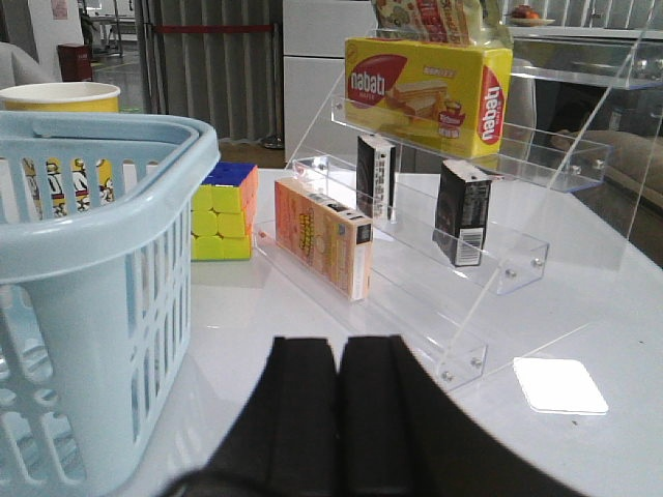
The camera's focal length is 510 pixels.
Taking 10 in as the threshold, is the nabati box near x=427, y=89 beyond it from the camera? Answer yes or no. -> yes
Is it point x=294, y=403 or the tissue near x=460, y=212 that's farther from the camera? -> tissue near x=460, y=212
camera to the puzzle cube near x=225, y=212 distance pls
Give it in inches. Leave out the unit. -> 22
What distance separates the orange box near x=323, y=235 from the puzzle cube near x=225, y=212, in inches? Leave out the unit. -> 5
Tell me the distance from the camera to the orange box near x=323, y=235. Give it in inches. Leave out the unit. -> 20
